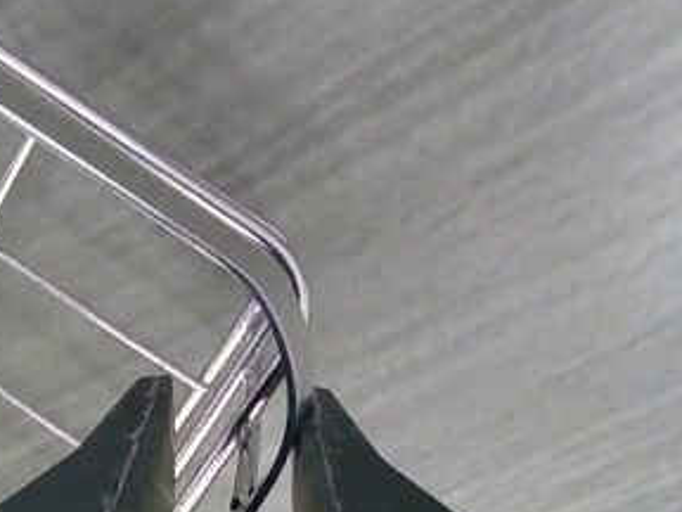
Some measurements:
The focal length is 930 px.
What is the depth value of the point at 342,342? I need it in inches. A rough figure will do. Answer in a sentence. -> Its depth is about 9 in.
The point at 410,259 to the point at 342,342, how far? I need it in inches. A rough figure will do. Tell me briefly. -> 1 in
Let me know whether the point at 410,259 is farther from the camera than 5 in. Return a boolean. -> True
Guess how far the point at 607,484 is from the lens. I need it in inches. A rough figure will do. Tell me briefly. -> Roughly 9 in from the viewpoint.
